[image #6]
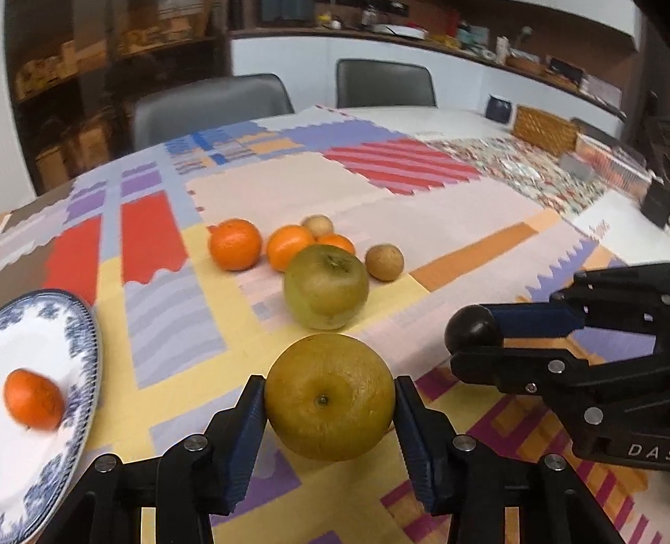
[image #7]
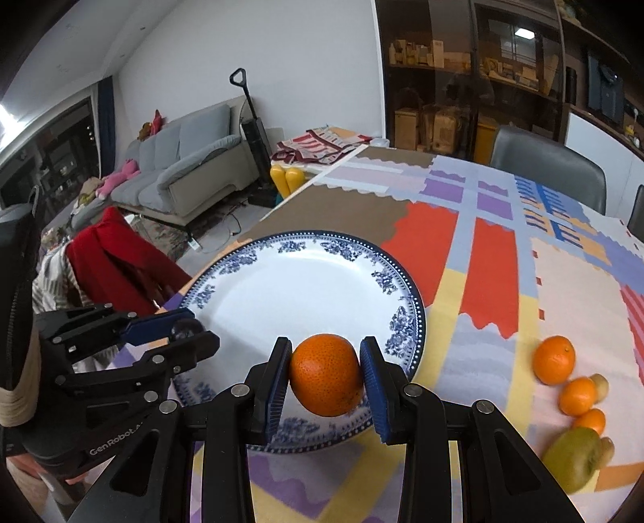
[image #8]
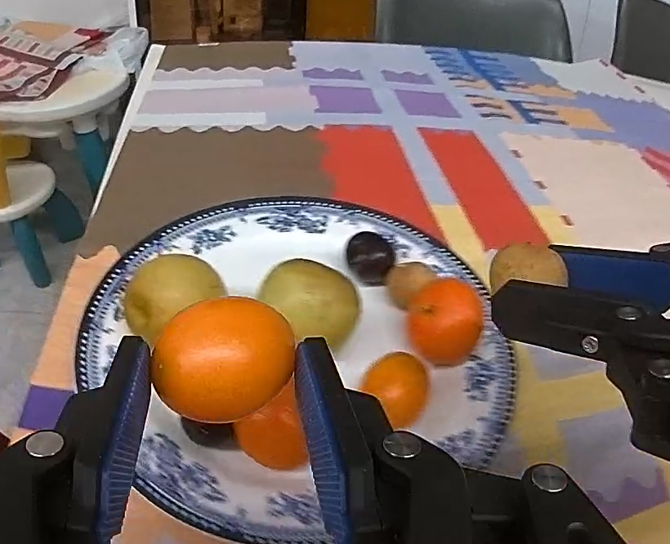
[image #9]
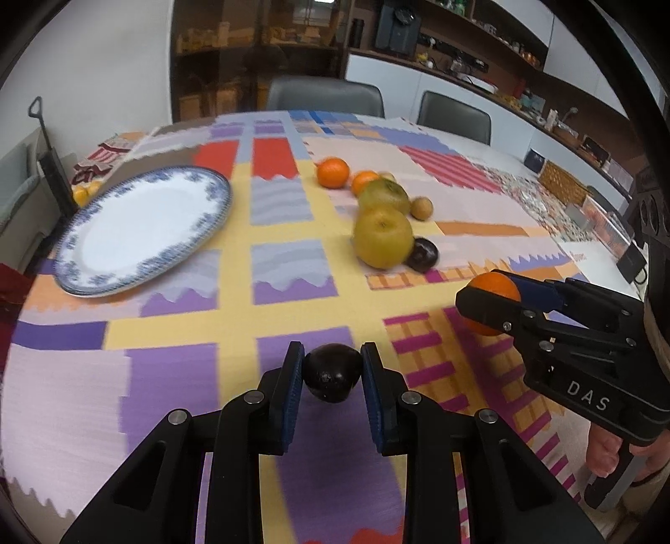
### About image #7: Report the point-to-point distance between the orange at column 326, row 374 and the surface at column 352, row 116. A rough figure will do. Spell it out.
One hundred sixty-five centimetres

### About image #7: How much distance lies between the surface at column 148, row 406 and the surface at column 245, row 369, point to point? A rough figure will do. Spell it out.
Ten centimetres

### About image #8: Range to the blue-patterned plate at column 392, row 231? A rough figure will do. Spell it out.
Thirty-one centimetres

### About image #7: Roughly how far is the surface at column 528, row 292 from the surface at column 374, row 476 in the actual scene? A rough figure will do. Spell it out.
Twenty-two centimetres

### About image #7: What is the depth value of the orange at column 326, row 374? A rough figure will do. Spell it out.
Ten centimetres

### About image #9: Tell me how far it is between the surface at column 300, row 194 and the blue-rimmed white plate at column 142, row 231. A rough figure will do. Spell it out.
Seventeen centimetres

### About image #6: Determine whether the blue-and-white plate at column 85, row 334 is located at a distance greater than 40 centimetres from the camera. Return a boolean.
False

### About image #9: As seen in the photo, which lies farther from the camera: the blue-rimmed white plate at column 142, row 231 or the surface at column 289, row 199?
The surface at column 289, row 199

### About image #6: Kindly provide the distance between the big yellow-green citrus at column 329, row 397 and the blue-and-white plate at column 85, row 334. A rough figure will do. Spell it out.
Eighteen centimetres

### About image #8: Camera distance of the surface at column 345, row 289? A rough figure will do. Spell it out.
Twenty-three centimetres

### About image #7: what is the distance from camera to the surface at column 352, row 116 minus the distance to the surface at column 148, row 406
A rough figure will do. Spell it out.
One hundred twenty-six centimetres

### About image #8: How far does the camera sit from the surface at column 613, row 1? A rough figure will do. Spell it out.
One hundred thirteen centimetres

